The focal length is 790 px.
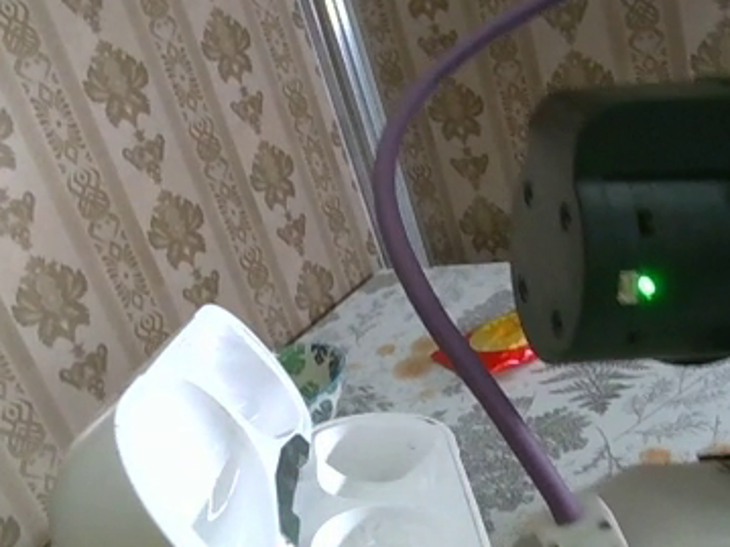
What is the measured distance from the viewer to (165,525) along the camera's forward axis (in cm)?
5.8

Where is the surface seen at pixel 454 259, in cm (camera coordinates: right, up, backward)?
(10.8, 1.6, -95.8)

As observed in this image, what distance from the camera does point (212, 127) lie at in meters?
0.768

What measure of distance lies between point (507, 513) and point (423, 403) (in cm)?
16.4

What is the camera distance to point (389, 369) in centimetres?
69.5

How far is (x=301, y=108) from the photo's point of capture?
0.870m

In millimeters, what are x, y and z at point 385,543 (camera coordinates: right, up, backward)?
(2, -25, -73)

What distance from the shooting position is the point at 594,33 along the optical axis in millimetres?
749

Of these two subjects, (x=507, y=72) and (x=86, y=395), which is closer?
(x=86, y=395)

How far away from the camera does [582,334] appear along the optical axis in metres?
0.183

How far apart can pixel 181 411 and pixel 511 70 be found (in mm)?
788

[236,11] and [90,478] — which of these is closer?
[90,478]

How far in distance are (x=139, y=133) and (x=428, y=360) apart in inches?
12.65

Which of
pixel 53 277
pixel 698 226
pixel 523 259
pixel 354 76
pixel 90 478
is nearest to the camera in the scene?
pixel 90 478

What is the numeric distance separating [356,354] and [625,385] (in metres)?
0.268

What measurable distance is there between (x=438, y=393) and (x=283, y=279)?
0.879ft

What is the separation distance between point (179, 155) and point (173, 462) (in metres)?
0.699

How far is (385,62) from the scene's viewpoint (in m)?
0.887

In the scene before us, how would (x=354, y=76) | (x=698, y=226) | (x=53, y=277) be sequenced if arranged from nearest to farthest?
(x=698, y=226) → (x=53, y=277) → (x=354, y=76)

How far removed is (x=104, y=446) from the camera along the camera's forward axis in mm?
60

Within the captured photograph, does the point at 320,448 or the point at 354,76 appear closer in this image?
the point at 320,448

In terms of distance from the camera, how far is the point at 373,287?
2.933ft

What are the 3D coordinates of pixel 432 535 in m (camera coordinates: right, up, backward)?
(0.006, -0.025, -0.073)
